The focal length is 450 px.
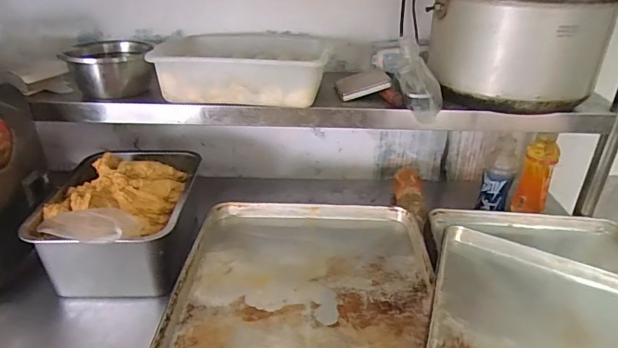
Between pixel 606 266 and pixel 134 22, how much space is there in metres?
1.189

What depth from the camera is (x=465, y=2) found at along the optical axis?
81.0 centimetres

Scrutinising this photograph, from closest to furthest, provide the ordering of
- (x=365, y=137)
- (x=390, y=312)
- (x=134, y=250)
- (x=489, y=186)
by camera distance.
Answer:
(x=390, y=312), (x=134, y=250), (x=489, y=186), (x=365, y=137)

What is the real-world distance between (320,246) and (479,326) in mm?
306

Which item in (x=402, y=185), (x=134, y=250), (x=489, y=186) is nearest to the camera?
(x=134, y=250)

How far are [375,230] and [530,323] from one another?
314 millimetres

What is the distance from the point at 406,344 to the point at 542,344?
177mm

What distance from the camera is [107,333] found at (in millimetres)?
752

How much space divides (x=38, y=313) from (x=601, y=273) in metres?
1.036

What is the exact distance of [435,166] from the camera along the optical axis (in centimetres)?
127.4

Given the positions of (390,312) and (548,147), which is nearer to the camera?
(390,312)

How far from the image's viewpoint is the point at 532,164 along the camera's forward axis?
1039 mm

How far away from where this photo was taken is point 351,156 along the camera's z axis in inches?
49.57

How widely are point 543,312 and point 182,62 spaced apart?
741mm

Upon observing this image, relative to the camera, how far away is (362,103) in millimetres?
922

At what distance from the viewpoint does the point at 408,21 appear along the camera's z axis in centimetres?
102.8

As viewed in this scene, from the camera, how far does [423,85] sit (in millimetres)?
851

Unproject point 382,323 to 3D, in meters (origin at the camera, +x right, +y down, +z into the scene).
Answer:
(0.109, 0.221, 0.667)

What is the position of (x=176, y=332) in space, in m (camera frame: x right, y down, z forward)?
(-0.190, 0.227, 0.639)

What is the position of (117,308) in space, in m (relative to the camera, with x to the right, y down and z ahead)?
(-0.347, 0.244, 0.805)

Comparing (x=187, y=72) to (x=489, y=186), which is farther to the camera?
(x=489, y=186)

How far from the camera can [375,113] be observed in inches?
35.33

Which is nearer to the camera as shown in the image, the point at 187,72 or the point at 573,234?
the point at 187,72
